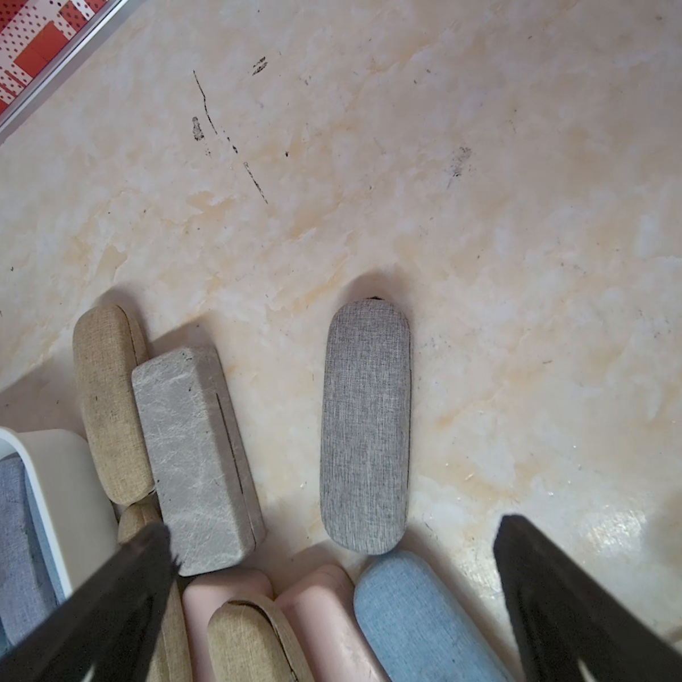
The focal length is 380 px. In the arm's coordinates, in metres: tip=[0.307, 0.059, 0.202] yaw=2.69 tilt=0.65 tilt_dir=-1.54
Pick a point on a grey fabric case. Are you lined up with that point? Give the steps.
Grey fabric case: pixel (367, 363)
Going straight down, the gripper lands at: (423, 438)
Offset right in the image ≈ -0.032 m
Offset up in the image ≈ 0.050 m
Image right, in the arm's axes = (cos(yaw), sin(yaw)) = (cos(2.69), sin(2.69)) = (-0.900, 0.436)
Image up, in the arm's axes = (-sin(yaw), cos(yaw)) = (-0.436, -0.900)
Move = offset right * image right + offset up * image up = -0.032 * (-0.900, 0.436) + 0.050 * (-0.436, -0.900) = (0.007, -0.059) m
Goal = tip + move = (0.307, 0.059) + (0.007, -0.059) = (0.314, 0.000) m
Length of the move = sqrt(0.007^2 + (-0.059)^2) = 0.059 m
Lined up (within 0.02 m)? 0.059 >= 0.02, so no
